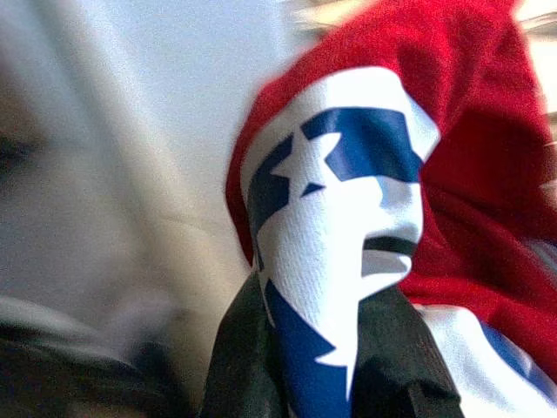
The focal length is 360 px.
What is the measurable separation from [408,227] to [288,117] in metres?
0.028

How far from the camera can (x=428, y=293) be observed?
9.7cm

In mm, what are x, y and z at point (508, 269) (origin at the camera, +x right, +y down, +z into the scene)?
(66, 17, 102)

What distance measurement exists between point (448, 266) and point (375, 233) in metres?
0.057

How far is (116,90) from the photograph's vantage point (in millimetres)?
238

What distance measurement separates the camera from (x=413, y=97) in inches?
2.50

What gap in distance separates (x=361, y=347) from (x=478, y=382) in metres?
0.037

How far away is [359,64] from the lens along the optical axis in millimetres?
59

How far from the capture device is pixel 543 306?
0.099 m

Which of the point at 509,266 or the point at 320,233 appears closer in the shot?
the point at 320,233

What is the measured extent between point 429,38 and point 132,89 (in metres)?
0.227

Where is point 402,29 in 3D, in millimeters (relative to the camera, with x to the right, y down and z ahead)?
(21, -32, 62)

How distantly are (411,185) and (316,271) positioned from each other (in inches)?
0.88

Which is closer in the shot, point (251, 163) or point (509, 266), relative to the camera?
point (251, 163)

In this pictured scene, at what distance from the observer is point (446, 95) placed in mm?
65

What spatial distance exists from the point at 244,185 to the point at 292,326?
0.027 metres

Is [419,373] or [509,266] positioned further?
[509,266]

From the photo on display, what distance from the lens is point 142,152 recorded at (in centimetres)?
26.1

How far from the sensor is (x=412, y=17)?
0.063m

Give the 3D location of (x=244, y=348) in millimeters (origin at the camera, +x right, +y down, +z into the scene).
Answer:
(-7, 24, 61)

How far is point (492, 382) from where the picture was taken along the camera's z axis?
0.077 meters
